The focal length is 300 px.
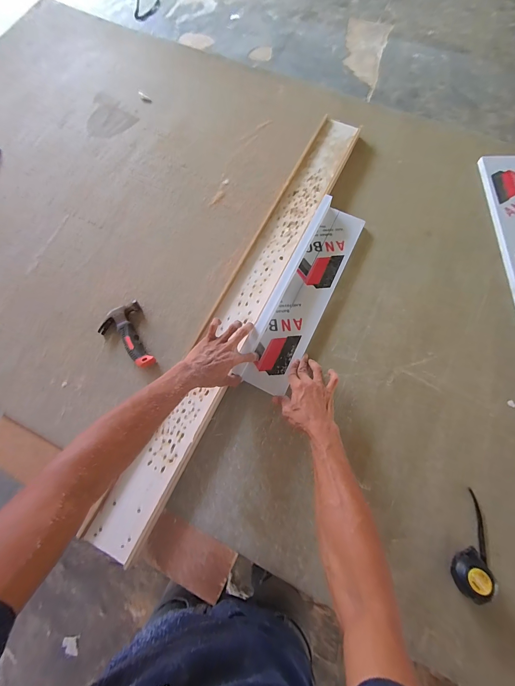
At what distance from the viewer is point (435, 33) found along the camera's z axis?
1912 millimetres

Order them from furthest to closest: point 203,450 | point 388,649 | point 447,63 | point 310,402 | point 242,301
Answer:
point 447,63 > point 242,301 > point 203,450 > point 310,402 > point 388,649

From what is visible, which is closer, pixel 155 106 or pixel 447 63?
pixel 155 106

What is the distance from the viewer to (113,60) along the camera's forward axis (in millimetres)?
938

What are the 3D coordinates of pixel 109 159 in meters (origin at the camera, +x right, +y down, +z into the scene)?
(-0.412, -0.512, 0.826)

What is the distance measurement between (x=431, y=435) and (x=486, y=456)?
106 mm

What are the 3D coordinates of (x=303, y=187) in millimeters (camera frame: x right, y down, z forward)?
(120, -405, 771)

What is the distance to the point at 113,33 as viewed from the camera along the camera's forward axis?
948 millimetres

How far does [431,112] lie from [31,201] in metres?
2.24

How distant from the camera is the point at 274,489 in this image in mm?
575

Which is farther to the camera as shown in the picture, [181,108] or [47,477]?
[181,108]

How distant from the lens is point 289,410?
549 millimetres

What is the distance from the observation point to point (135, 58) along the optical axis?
3.038 feet

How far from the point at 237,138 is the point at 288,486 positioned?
0.90 m

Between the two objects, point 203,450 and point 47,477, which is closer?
point 47,477

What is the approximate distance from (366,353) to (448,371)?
175 millimetres

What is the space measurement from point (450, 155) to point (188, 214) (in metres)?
0.73

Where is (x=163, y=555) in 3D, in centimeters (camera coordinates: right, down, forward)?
(-17.1, 38.7, 53.7)

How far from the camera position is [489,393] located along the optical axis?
0.62 m

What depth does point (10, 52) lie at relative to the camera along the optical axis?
93.4cm

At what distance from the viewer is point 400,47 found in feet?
6.36

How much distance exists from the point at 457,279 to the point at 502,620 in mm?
649

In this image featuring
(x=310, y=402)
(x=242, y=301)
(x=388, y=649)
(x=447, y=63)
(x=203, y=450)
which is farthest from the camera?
(x=447, y=63)
